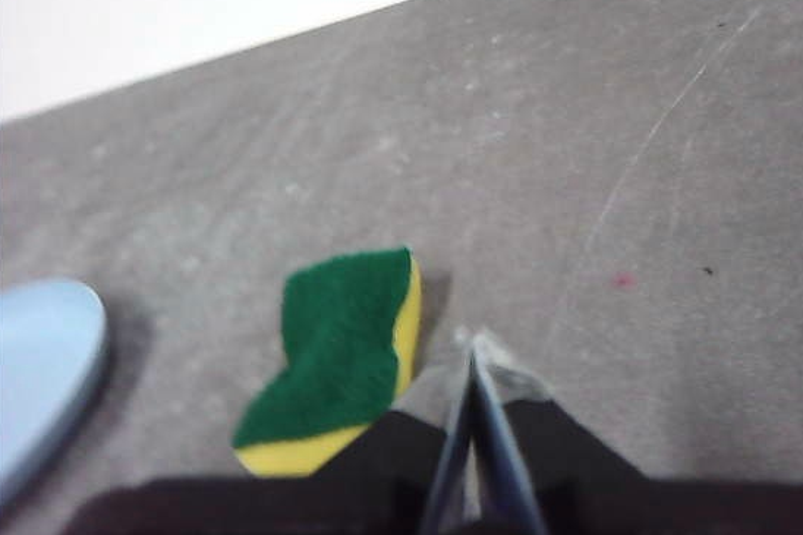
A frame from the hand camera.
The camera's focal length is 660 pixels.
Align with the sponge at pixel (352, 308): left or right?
left

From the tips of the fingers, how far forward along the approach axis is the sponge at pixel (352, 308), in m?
0.145

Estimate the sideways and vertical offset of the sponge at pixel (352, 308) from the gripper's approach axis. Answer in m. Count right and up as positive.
-0.053, -0.069

